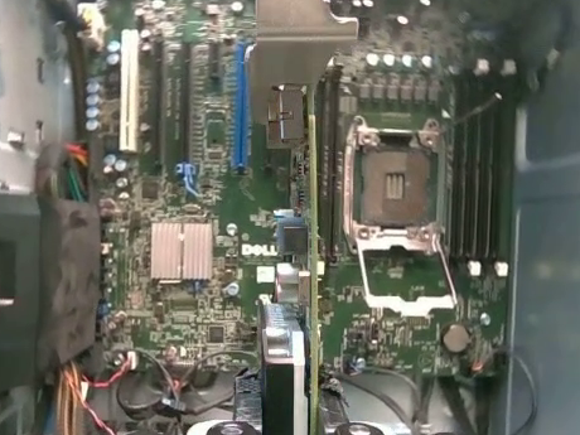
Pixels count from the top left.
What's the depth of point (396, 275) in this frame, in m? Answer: 0.380 metres
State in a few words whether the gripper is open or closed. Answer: Closed, holding a circuit board
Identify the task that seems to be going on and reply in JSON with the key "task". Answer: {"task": "installing or removing an expansion card in a desktop computer"}
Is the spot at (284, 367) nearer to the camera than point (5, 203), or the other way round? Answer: The spot at (284, 367)
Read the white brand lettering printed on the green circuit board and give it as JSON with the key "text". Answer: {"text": "DELL"}
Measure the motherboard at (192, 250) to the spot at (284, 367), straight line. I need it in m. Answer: 0.252 metres
